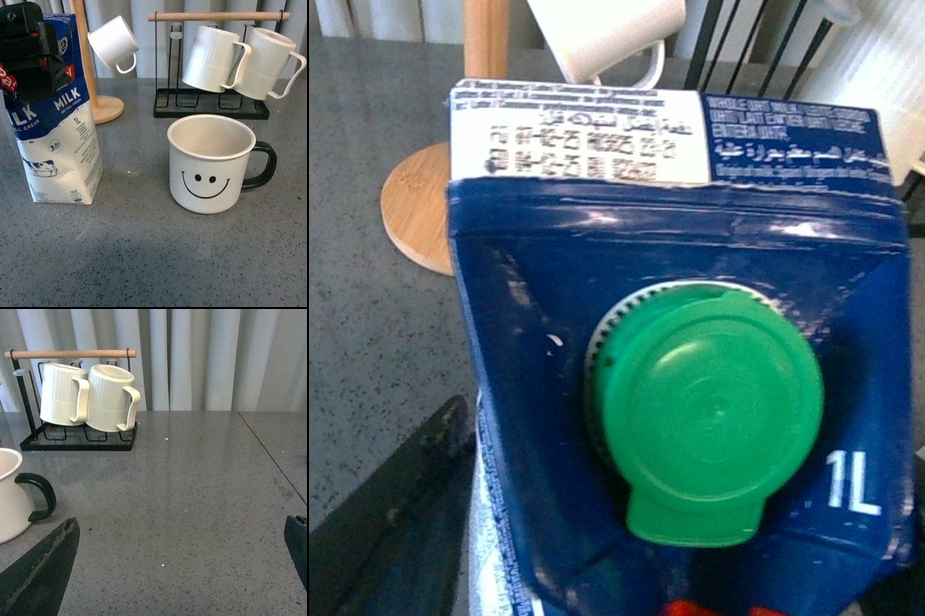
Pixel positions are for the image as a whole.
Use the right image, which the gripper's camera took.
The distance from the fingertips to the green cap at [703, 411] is 0.04 m.
